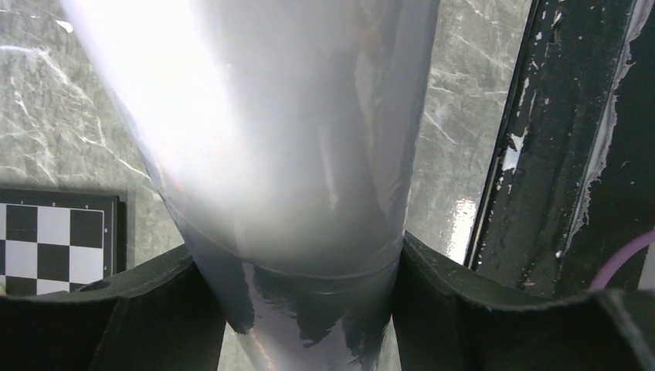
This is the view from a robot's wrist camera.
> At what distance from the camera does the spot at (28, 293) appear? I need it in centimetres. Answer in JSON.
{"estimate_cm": 32.4}
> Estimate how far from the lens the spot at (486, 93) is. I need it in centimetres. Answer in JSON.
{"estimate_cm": 27.4}
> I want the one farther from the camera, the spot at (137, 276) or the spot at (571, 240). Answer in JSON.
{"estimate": "spot at (571, 240)"}
